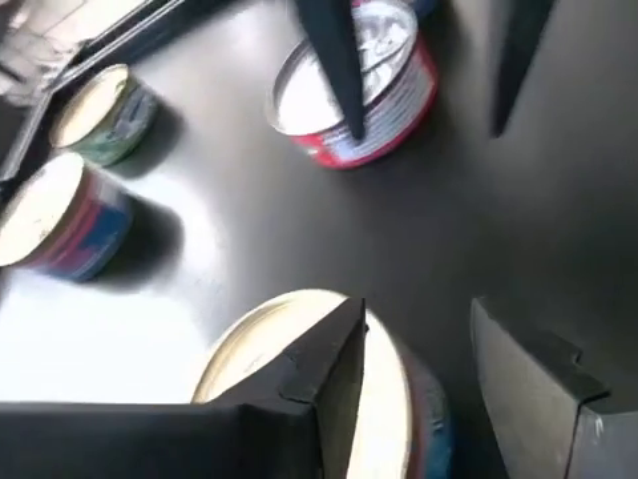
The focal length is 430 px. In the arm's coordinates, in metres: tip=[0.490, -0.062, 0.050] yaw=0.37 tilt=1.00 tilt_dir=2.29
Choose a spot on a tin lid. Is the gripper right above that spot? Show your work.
Tin lid: at (376, 446)
Going straight down, the gripper lands at: (486, 368)
Offset right in the image ≈ -0.018 m
Offset up in the image ≈ -0.028 m
Image right, in the arm's axes = (cos(yaw), sin(yaw)) = (cos(0.37), sin(0.37)) = (0.932, 0.362)
Image up, in the arm's axes = (-sin(yaw), cos(yaw)) = (-0.362, 0.932)
Move = offset right * image right + offset up * image up = -0.018 * (0.932, 0.362) + (-0.028) * (-0.362, 0.932) = (-0.007, -0.033) m
Goal = tip + move = (0.490, -0.062) + (-0.007, -0.033) = (0.483, -0.095) m
Length of the move = sqrt((-0.007)^2 + (-0.033)^2) = 0.034 m
Lined up (within 0.02 m)? 0.034 >= 0.02, so no
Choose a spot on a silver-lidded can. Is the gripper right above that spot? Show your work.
Silver-lidded can: at (398, 67)
Going straight down, the gripper lands at: (486, 368)
Offset right in the image ≈ -0.013 m
Offset up in the image ≈ 0.132 m
Image right, in the arm's axes = (cos(yaw), sin(yaw)) = (cos(0.37), sin(0.37)) = (0.932, 0.362)
Image up, in the arm's axes = (-sin(yaw), cos(yaw)) = (-0.362, 0.932)
Move = offset right * image right + offset up * image up = -0.013 * (0.932, 0.362) + 0.132 * (-0.362, 0.932) = (-0.060, 0.118) m
Goal = tip + move = (0.490, -0.062) + (-0.060, 0.118) = (0.430, 0.056) m
Length of the move = sqrt((-0.060)^2 + 0.118^2) = 0.132 m
Lined up (within 0.02 m)? 0.132 >= 0.02, so no
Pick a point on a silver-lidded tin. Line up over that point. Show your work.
Silver-lidded tin: at (105, 119)
Going straight down, the gripper lands at: (486, 368)
Offset right in the image ≈ -0.267 m
Offset up in the image ≈ 0.222 m
Image right, in the arm's axes = (cos(yaw), sin(yaw)) = (cos(0.37), sin(0.37)) = (0.932, 0.362)
Image up, in the arm's axes = (-sin(yaw), cos(yaw)) = (-0.362, 0.932)
Move = offset right * image right + offset up * image up = -0.267 * (0.932, 0.362) + 0.222 * (-0.362, 0.932) = (-0.329, 0.110) m
Goal = tip + move = (0.490, -0.062) + (-0.329, 0.110) = (0.161, 0.048) m
Length of the move = sqrt((-0.329)^2 + 0.110^2) = 0.347 m
Lined up to begin with (within 0.02 m)? 0.347 >= 0.02, so no
